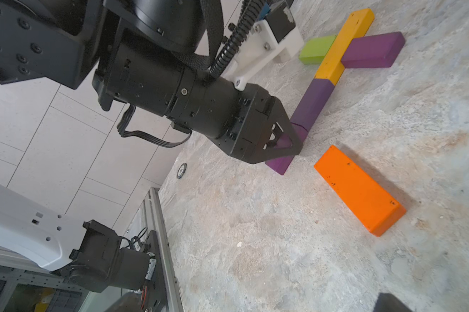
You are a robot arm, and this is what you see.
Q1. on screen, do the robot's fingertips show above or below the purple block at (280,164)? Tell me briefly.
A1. The robot's fingertips appear below the purple block at (280,164) in the picture.

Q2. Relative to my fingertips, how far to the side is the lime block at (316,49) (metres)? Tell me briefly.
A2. About 0.082 meters right.

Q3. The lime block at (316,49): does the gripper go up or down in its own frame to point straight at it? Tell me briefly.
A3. Go up.

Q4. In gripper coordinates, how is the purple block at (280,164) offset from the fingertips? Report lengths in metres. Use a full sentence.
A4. It's 0.027 meters right, 0.045 meters down and 0.207 meters forward in the gripper's frame.

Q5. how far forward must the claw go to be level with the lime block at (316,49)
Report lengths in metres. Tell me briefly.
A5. Looks like 0.312 meters.

